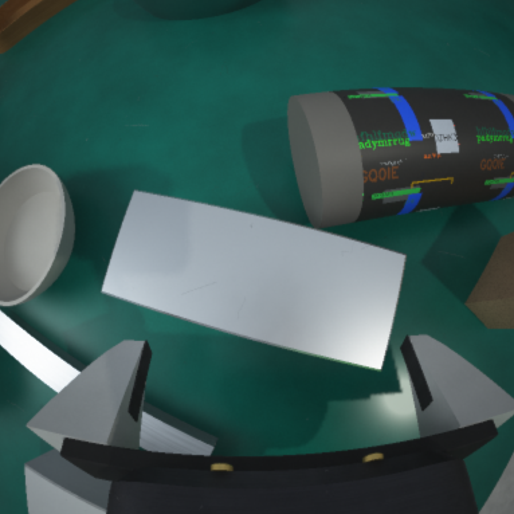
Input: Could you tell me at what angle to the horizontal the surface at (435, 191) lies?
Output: 66 deg
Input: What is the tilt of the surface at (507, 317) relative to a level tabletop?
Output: 90 deg
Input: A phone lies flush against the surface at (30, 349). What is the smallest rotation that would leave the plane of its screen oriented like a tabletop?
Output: 0 deg
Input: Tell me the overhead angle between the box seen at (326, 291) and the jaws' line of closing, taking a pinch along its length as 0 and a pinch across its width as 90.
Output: 16 deg
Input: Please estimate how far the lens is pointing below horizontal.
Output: 77 deg
